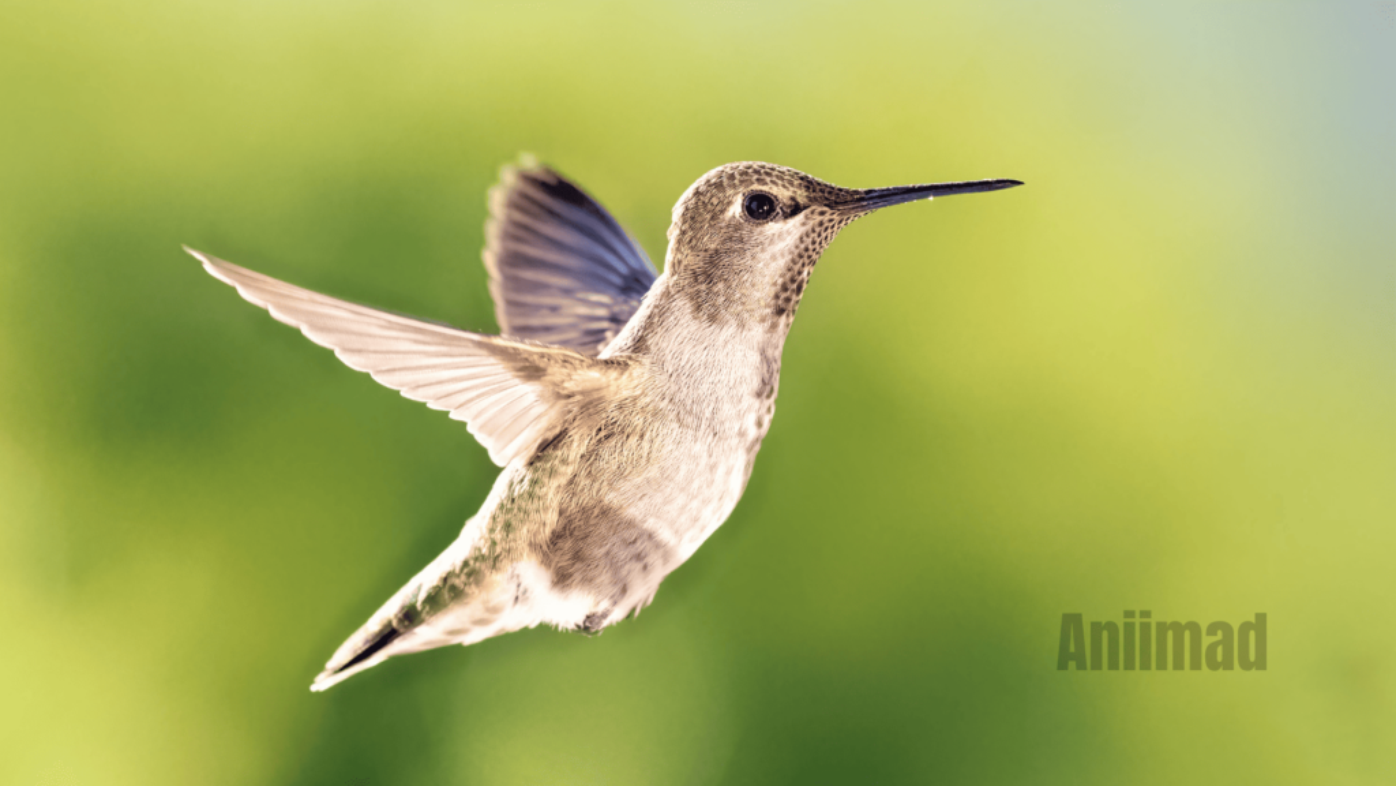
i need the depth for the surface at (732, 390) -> approx. 11.7 cm
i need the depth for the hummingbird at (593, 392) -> approx. 11.5 cm
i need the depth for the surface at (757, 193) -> approx. 11.4 cm
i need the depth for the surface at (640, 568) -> approx. 12.4 cm
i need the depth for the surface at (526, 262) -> approx. 14.9 cm
